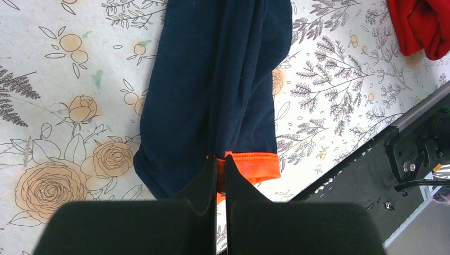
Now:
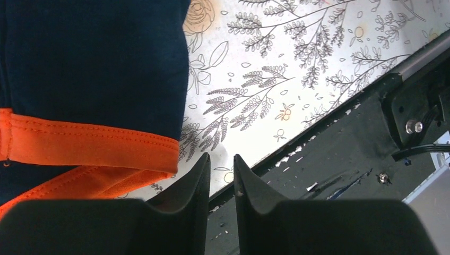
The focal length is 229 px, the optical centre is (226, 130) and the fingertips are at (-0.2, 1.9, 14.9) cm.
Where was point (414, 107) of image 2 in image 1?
[408, 152]
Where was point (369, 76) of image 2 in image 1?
[377, 128]
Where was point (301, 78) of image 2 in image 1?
[334, 128]
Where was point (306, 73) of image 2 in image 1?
[337, 124]
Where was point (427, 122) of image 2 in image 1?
[418, 164]
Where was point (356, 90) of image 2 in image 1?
[369, 138]
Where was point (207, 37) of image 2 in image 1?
[277, 99]
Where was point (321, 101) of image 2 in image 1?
[346, 145]
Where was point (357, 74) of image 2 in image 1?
[369, 126]
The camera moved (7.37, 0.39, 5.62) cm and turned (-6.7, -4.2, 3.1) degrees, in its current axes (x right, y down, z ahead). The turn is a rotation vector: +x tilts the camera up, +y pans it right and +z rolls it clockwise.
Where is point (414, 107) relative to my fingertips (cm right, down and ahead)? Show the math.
In image 1: (408, 152)
Lens distortion: small
Without the rotation = (408, 152) rotated by (6.7, 4.2, -3.1) degrees = (437, 115)
Parallax in x = 437 - 414 = 23 px
Pixels from centre = 437 - 226 = 211 px
Depth = (focal length × move right - pixels from centre × move ahead) / parallax = (229 × 7.37 - 211 × 5.62) / 23 = (1687.73 - 1185.82) / 23 = 501.91 / 23 = 21.8 cm
Right of the camera ≈ 18.2 cm
Down from the camera ≈ -2.2 cm
From the fingertips = (right, down, depth) - fingertips = (18.2, -2.2, 21.8) - (-0.2, 1.9, 14.9) = (18.4, -4.1, 6.9) cm
Between the fingers? no
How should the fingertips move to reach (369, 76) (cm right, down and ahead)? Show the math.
In image 1: (377, 128)
Lens distortion: small
Without the rotation = (377, 128) rotated by (6.7, 4.2, -3.1) degrees = (403, 91)
Parallax in x = 403 - 369 = 34 px
Pixels from centre = 403 - 226 = 177 px
Depth = (focal length × move right - pixels from centre × move ahead) / parallax = (229 × 7.37 - 177 × 5.62) / 34 = (1687.73 - 994.74) / 34 = 692.99 / 34 = 20.4 cm
Right of the camera ≈ 12.9 cm
Down from the camera ≈ -4.8 cm
From the fingertips = (right, down, depth) - fingertips = (12.9, -4.8, 20.4) - (-0.2, 1.9, 14.9) = (13.1, -6.7, 5.5) cm
Between the fingers? no
